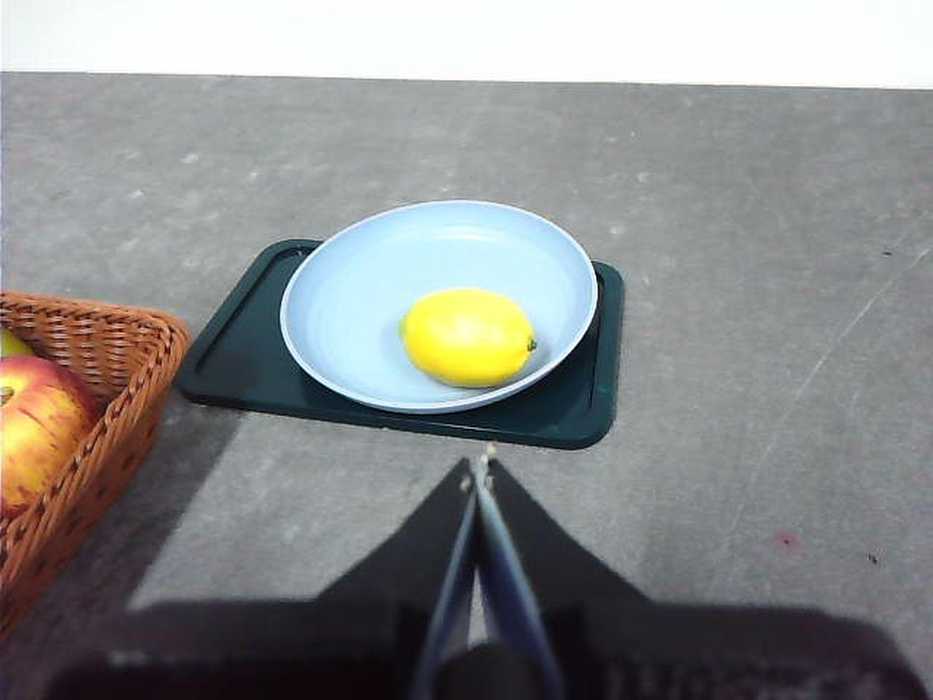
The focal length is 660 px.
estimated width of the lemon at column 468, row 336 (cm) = 7.3
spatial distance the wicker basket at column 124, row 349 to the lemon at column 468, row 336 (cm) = 19.5
